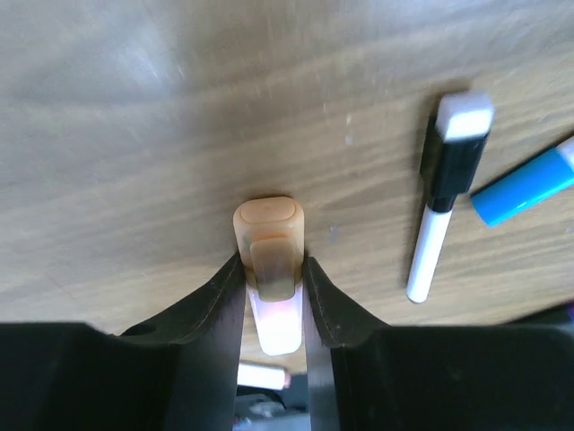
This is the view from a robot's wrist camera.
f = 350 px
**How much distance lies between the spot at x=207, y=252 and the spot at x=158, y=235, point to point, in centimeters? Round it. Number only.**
2

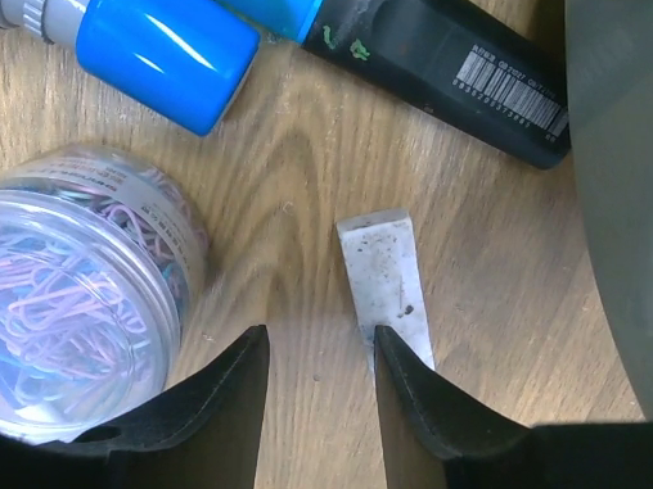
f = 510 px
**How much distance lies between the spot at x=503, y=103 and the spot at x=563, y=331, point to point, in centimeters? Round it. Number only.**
8

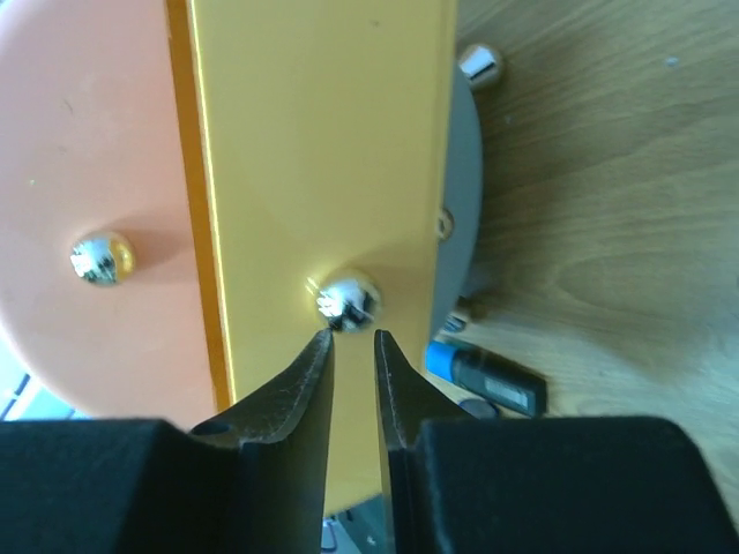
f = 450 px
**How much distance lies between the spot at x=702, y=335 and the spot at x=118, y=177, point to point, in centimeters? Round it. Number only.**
24

